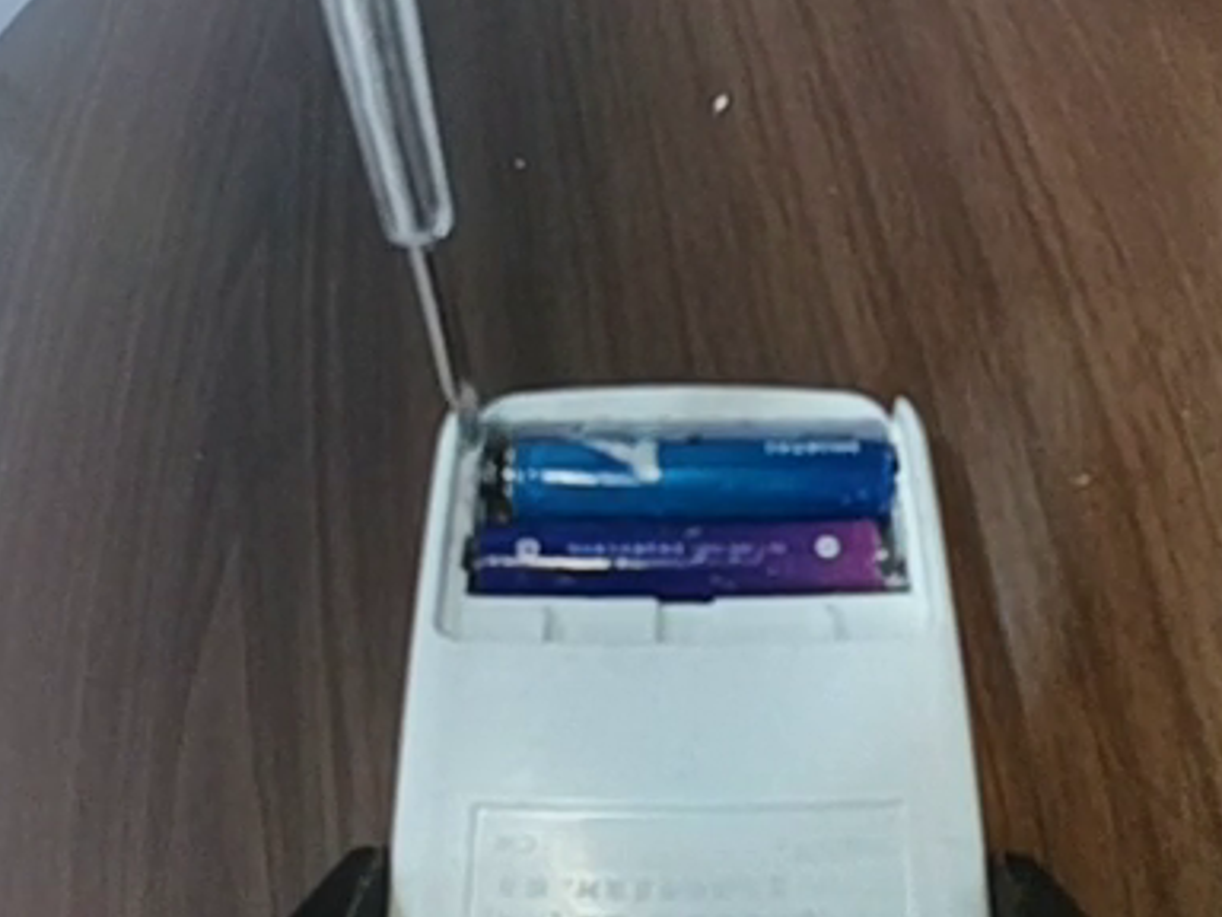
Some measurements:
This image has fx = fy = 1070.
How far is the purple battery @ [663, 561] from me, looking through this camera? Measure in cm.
About 10.6 centimetres from the camera.
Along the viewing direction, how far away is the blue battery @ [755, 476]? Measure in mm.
113 millimetres or so.
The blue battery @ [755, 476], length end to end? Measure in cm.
Roughly 4.4 centimetres.
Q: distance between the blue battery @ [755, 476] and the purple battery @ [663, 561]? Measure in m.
They're about 0.014 metres apart.
